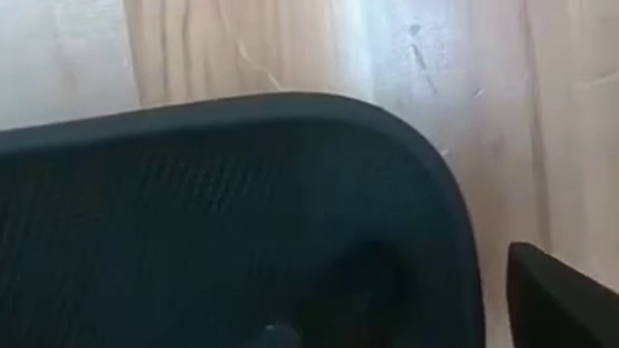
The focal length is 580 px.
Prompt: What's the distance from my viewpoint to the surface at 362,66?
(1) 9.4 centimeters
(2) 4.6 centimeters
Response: (1) 9.4 centimeters

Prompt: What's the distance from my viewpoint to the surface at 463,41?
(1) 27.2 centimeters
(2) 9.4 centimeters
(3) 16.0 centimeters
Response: (2) 9.4 centimeters

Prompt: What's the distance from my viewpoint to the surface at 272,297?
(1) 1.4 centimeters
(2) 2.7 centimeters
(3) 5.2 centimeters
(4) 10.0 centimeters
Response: (4) 10.0 centimeters

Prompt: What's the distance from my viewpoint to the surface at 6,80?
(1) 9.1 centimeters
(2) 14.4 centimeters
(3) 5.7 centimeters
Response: (1) 9.1 centimeters

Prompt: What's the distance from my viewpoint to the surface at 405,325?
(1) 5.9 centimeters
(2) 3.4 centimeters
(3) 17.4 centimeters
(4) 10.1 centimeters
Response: (4) 10.1 centimeters

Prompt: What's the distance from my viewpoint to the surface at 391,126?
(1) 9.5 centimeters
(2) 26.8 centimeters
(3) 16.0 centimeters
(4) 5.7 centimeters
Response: (1) 9.5 centimeters

